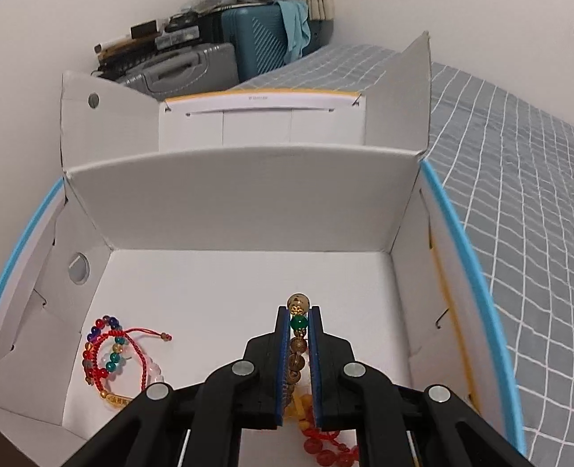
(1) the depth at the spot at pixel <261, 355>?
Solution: ~86 mm
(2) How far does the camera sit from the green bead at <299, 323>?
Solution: ~122 mm
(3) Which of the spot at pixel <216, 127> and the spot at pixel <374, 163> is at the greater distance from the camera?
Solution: the spot at pixel <216, 127>
